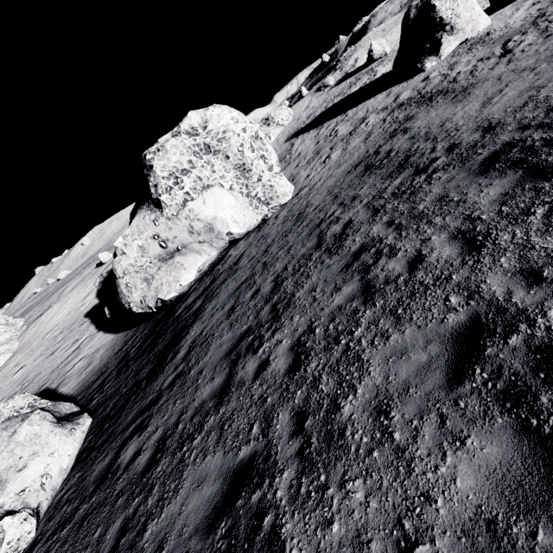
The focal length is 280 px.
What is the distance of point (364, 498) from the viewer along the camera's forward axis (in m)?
3.16

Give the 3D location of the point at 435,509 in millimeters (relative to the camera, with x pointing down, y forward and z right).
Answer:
(2295, 2725, 1571)

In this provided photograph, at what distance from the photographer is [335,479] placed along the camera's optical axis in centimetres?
353

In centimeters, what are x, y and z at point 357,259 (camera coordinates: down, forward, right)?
(-45, 743, 217)

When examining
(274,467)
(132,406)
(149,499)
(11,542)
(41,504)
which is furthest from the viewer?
(132,406)

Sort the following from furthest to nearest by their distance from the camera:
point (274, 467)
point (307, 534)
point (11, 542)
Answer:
point (11, 542), point (274, 467), point (307, 534)

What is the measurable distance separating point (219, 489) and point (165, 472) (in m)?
1.95

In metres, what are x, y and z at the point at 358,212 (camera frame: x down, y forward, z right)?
(-2.30, 9.88, 2.92)

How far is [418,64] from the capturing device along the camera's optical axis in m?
21.2

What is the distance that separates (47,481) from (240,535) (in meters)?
7.70

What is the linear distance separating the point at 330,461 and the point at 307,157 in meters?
23.9

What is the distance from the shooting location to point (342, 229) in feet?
31.5

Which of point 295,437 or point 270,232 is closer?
point 295,437

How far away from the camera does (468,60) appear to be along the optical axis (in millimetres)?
16672

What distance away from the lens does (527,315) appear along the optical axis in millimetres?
3609

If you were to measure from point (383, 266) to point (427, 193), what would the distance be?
120 inches

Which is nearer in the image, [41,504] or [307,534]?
[307,534]

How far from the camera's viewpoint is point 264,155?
16.2 meters

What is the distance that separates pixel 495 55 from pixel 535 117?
36.1 feet

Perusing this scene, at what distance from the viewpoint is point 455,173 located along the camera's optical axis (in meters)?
7.69

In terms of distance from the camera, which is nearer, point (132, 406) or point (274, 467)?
point (274, 467)

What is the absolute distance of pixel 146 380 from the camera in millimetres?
10781

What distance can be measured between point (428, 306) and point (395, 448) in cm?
239
